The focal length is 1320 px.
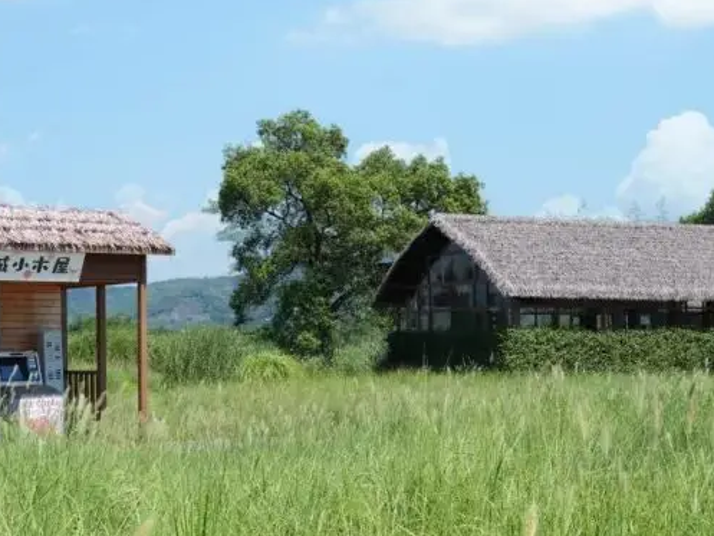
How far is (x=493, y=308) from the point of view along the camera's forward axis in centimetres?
3089

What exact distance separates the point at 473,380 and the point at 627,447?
11508 millimetres

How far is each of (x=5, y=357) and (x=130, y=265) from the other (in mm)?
2130

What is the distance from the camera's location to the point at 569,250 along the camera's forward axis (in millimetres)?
31279

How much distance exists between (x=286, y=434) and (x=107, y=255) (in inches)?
305

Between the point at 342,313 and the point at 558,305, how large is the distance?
384 inches

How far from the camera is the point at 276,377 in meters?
24.3

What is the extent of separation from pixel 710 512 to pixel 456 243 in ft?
90.4

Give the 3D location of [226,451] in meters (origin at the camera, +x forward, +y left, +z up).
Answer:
(6.27, 0.62, -0.87)

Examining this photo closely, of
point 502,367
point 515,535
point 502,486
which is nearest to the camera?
point 515,535

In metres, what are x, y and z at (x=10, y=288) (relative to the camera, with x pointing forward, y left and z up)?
(17.03, 4.44, -0.26)

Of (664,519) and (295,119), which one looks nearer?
(664,519)

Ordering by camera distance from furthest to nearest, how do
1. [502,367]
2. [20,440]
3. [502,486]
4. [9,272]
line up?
[502,367], [9,272], [20,440], [502,486]

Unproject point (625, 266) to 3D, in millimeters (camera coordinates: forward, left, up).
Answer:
(31451, -6434, 33)

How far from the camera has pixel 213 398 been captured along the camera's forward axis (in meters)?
15.5

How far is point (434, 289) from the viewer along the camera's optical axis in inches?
1314

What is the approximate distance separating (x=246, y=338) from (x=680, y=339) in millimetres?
10246

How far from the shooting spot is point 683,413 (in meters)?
5.66

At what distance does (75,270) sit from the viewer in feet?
48.4

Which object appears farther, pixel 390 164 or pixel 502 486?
pixel 390 164

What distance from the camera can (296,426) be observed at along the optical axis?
8.61 meters

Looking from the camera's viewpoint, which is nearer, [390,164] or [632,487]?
[632,487]

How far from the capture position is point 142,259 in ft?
50.6
